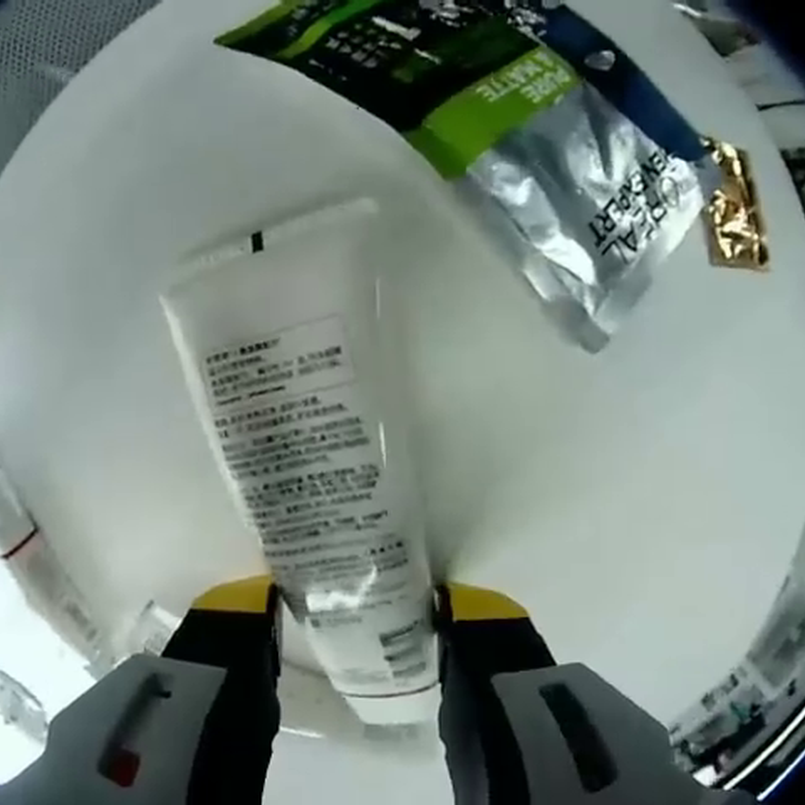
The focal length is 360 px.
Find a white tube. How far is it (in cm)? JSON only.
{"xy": [307, 446], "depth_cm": 7.9}
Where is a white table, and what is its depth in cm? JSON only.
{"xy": [634, 420], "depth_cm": 9.6}
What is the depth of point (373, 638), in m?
0.09
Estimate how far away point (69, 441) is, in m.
0.11
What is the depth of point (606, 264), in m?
0.08
